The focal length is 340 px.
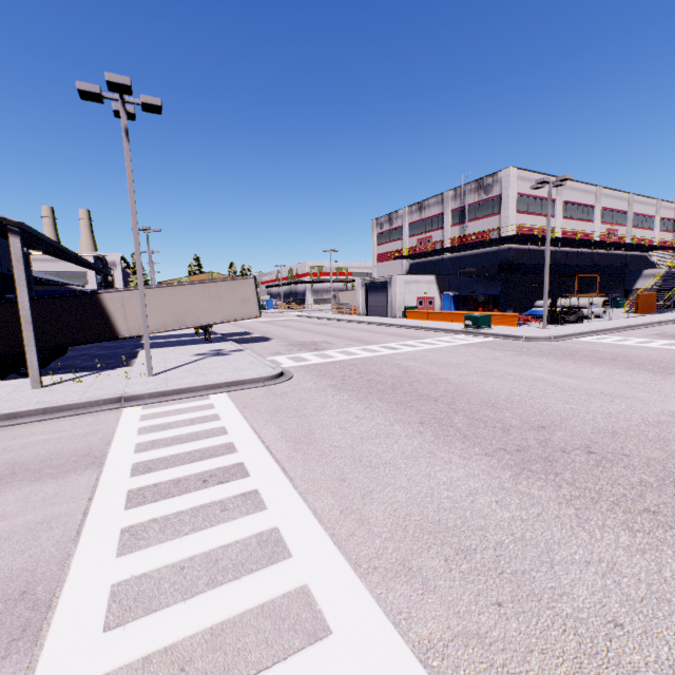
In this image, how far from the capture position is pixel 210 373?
1288 cm

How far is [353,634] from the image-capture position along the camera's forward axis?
10.1 ft

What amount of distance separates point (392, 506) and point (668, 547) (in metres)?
3.21

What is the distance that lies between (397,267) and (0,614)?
50.8 metres

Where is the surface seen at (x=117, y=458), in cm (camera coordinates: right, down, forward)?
(-437, 240, 671)

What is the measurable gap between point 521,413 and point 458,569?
568 centimetres

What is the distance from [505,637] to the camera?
299 centimetres

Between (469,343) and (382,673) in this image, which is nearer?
(382,673)

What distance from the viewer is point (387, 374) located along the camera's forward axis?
1290cm

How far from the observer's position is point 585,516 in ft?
14.9

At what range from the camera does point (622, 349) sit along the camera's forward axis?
1645 centimetres

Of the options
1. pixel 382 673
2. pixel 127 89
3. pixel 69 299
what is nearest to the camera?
pixel 382 673

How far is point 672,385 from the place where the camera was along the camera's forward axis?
10.3 m

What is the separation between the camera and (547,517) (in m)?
4.55

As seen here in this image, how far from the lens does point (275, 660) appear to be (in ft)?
9.39

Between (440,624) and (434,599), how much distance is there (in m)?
0.26

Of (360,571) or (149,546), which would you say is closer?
(360,571)

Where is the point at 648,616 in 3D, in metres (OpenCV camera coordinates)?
(2.89, 2.60, 3.14)

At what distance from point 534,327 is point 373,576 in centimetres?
2578

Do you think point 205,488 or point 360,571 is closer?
point 360,571

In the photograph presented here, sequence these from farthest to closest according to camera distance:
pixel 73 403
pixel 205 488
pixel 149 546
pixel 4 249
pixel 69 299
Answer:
pixel 4 249 > pixel 69 299 > pixel 73 403 > pixel 205 488 > pixel 149 546

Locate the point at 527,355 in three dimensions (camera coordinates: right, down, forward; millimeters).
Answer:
(8844, 857, 15680)

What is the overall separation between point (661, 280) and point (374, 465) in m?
50.7
